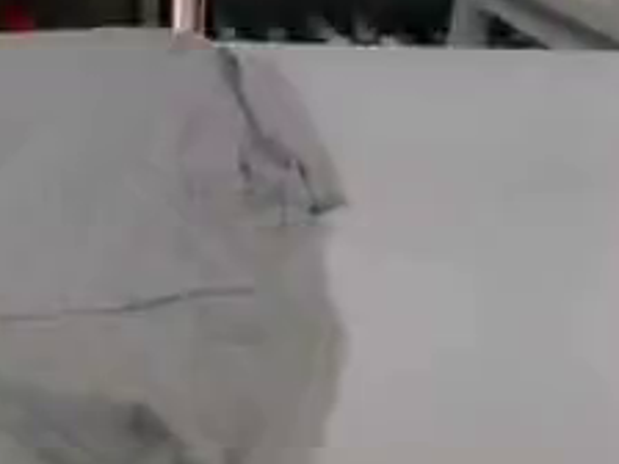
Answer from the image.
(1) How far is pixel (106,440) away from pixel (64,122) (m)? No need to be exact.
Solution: 0.27 metres
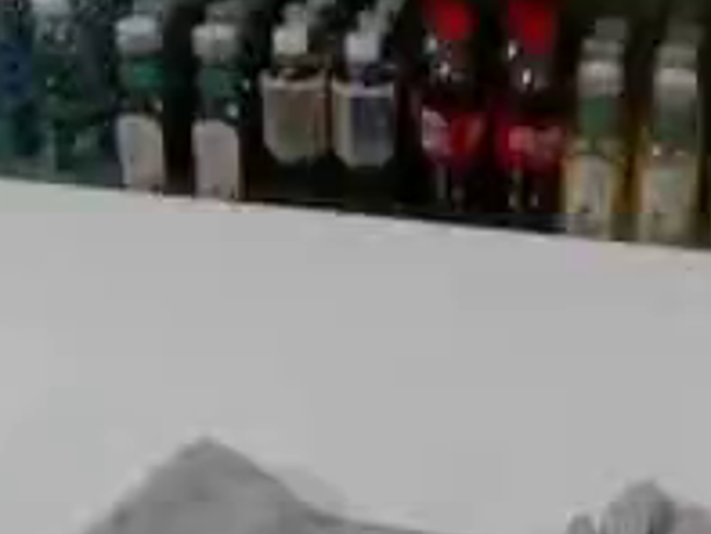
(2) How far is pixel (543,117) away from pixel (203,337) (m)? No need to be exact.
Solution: 0.85 metres
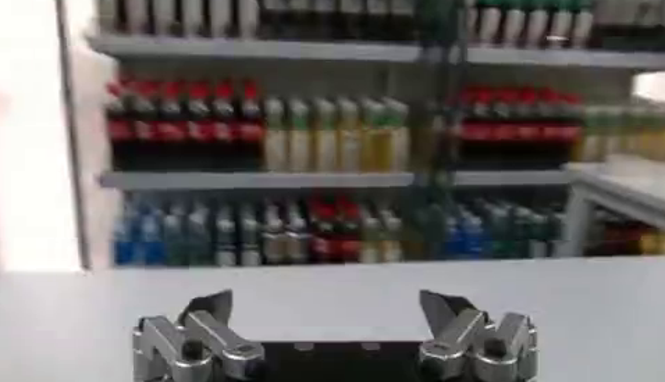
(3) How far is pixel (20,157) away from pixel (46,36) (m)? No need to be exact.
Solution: 0.48 metres
